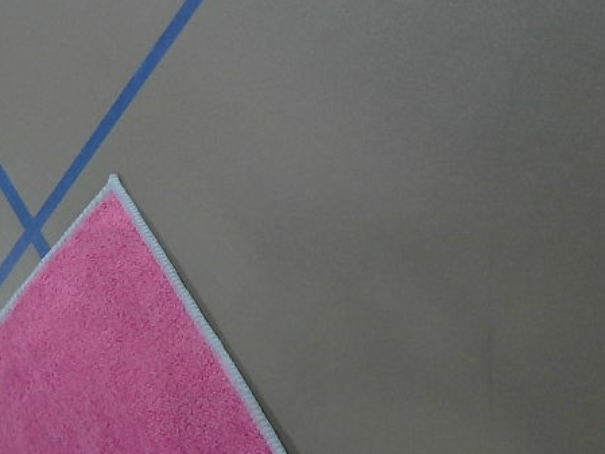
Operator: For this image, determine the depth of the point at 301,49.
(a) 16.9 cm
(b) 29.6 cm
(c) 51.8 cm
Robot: (b)
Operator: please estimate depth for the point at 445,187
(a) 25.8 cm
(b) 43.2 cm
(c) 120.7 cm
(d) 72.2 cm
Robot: (a)
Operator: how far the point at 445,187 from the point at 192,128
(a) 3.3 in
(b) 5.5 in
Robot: (b)
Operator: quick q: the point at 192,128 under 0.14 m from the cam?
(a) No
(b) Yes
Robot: (a)
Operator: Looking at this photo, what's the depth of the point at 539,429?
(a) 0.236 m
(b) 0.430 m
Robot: (a)
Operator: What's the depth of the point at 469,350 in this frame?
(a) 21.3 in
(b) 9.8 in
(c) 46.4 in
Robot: (b)
